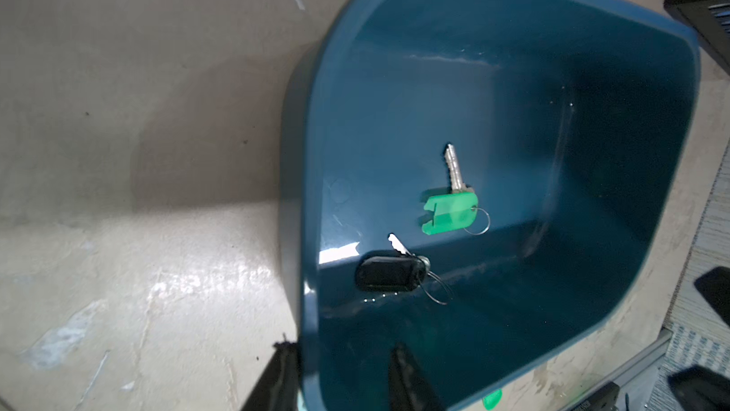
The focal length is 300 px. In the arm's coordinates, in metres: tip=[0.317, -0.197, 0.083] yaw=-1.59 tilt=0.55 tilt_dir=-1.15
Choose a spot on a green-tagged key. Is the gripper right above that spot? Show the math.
Green-tagged key: pixel (453, 206)
Going straight down, the gripper lands at: (285, 267)
Gap right in the picture ≈ 0.107 m
Gap up in the picture ≈ 0.015 m
Picture right, in the arm's axes = (cos(yaw), sin(yaw)) = (cos(-1.59), sin(-1.59)) = (-0.019, -1.000)
Picture up, in the arm's axes = (-sin(yaw), cos(yaw)) = (1.000, -0.019)
Move = gap right × picture right + gap up × picture up = 0.107 × (-0.019, -1.000) + 0.015 × (1.000, -0.019) = (0.013, -0.107) m
Target = tip + move = (0.317, -0.197) + (0.013, -0.107) = (0.330, -0.304) m
Distance to move = √(0.013² + (-0.107)²) = 0.108 m
Lined up (within 0.02 m)? 0.108 ≥ 0.02, so no
